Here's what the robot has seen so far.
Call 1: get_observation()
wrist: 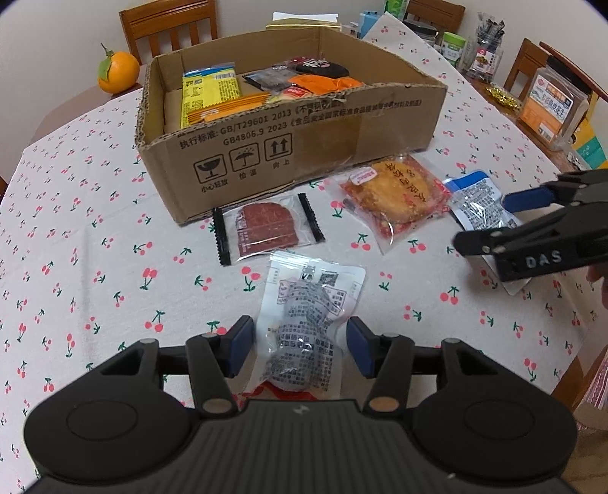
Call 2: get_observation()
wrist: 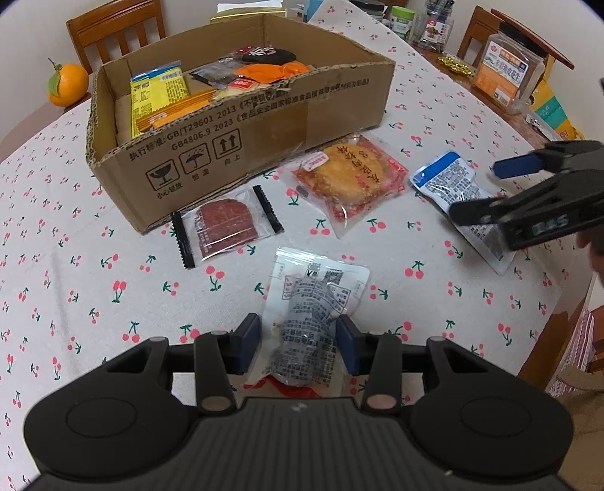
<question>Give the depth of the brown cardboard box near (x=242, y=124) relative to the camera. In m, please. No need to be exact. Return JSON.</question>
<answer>{"value_m": 0.17}</answer>
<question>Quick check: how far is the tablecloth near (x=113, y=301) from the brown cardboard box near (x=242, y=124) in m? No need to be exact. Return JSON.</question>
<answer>{"value_m": 0.15}</answer>
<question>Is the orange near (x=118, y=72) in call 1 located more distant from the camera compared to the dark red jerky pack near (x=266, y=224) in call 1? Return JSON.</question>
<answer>{"value": true}</answer>
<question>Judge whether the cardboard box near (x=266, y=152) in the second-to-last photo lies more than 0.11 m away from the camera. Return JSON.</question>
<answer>{"value": true}</answer>
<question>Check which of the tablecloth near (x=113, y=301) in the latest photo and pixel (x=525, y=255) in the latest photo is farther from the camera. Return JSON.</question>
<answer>{"value": "pixel (x=525, y=255) in the latest photo"}</answer>
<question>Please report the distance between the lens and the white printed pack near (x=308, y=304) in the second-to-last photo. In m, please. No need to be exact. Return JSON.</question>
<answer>{"value_m": 0.15}</answer>
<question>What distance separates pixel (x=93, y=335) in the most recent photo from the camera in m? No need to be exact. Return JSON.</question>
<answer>{"value_m": 0.15}</answer>
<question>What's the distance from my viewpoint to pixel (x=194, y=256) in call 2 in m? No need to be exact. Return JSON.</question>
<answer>{"value_m": 0.18}</answer>
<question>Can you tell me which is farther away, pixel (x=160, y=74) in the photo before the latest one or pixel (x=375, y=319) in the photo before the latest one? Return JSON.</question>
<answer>{"value": "pixel (x=160, y=74) in the photo before the latest one"}</answer>
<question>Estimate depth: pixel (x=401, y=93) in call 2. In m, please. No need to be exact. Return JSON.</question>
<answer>{"value_m": 0.30}</answer>
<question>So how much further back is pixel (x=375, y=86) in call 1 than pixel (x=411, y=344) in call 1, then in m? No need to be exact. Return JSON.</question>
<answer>{"value_m": 0.08}</answer>
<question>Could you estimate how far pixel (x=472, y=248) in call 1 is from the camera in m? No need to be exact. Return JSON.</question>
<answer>{"value_m": 0.16}</answer>
